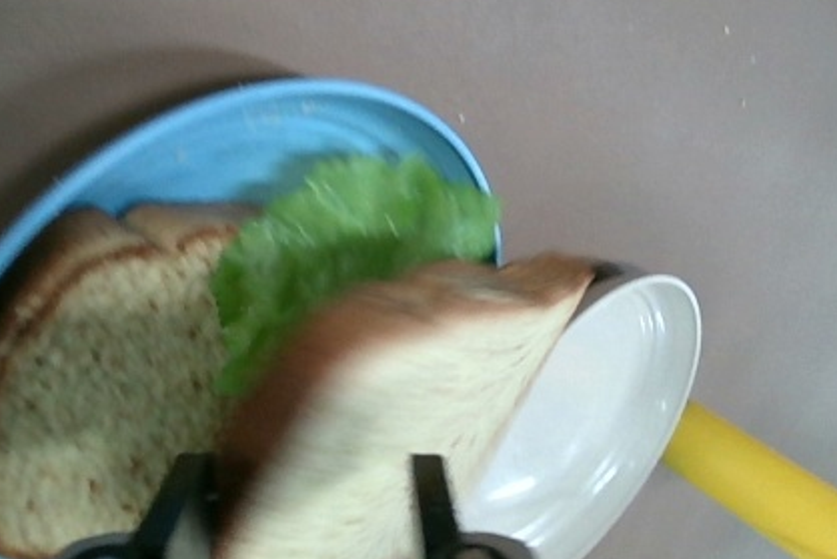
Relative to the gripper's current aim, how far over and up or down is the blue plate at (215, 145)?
left 3.0 centimetres / up 7.3 centimetres
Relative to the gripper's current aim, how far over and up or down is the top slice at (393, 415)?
right 1.8 centimetres / up 1.7 centimetres
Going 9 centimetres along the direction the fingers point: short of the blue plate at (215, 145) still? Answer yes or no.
no
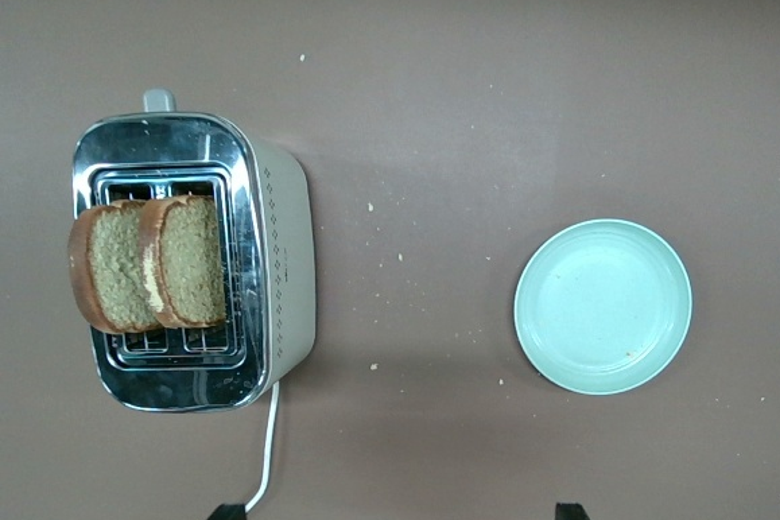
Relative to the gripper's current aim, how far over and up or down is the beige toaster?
left 13.0 centimetres / up 8.8 centimetres
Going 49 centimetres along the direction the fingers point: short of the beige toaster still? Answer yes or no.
no
